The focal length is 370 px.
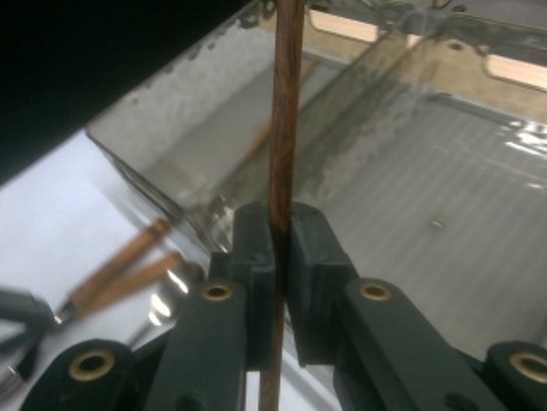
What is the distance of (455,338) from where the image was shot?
0.763 ft

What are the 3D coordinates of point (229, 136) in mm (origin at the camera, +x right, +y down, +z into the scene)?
(-45, -71, 377)

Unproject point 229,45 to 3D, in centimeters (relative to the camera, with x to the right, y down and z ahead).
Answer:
(-4.6, -16.7, 38.4)

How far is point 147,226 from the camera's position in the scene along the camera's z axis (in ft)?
1.081

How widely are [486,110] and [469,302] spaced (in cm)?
17.9

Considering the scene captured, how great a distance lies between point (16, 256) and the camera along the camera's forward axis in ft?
1.102

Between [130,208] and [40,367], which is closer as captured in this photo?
[40,367]

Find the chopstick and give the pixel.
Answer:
(286, 120)

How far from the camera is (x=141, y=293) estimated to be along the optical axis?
290 millimetres

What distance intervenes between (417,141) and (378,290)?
28.8 centimetres

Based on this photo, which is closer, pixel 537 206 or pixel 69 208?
pixel 537 206

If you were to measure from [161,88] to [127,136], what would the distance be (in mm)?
56

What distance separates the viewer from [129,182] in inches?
13.19

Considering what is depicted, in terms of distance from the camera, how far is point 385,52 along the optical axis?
0.305 meters

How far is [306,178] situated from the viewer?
261 mm

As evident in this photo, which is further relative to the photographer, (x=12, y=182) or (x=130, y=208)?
(x=12, y=182)

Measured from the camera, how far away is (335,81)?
0.281 metres

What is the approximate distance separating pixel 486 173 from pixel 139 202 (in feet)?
0.975
